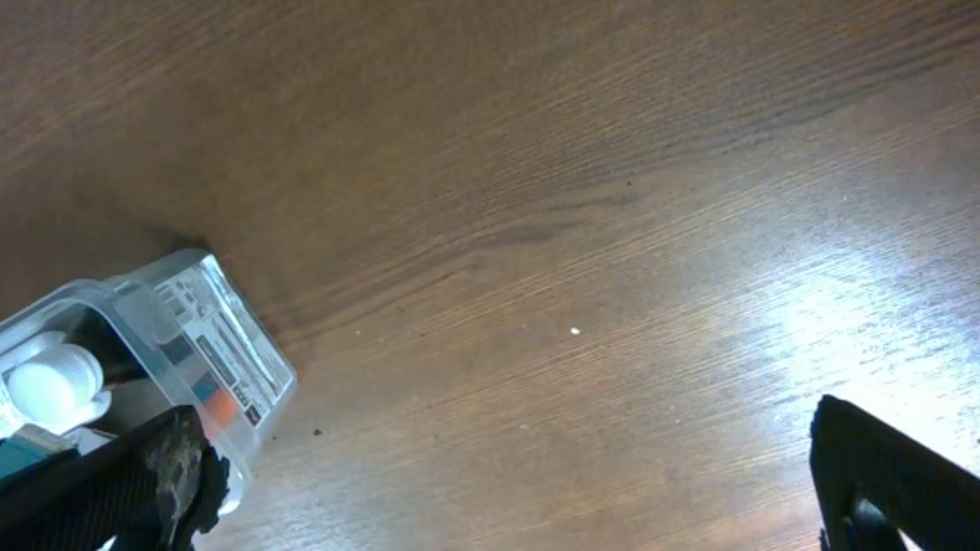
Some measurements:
(1) How far are the pincers' tips from the container at [173, 308]? Roughly is fine. Write numbers in words.
Solution: two hundred fifty millimetres
